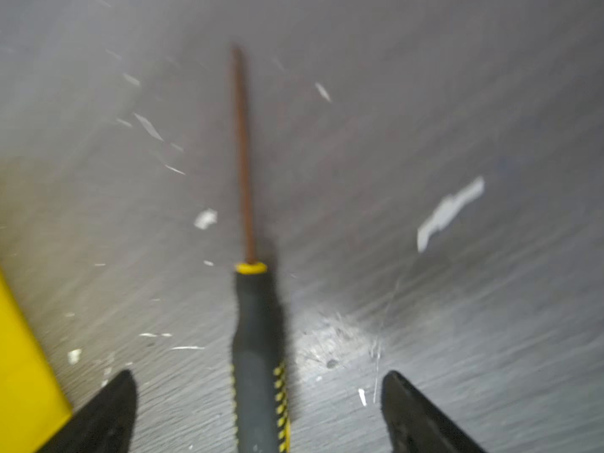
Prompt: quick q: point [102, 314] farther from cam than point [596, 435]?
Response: Yes

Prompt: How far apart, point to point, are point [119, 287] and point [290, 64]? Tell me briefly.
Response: I'd say 14.9cm.

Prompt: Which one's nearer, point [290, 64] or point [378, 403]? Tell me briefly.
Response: Pretty sure it's point [290, 64].

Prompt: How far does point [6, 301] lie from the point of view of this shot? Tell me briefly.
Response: Roughly 17.4cm from the viewpoint.

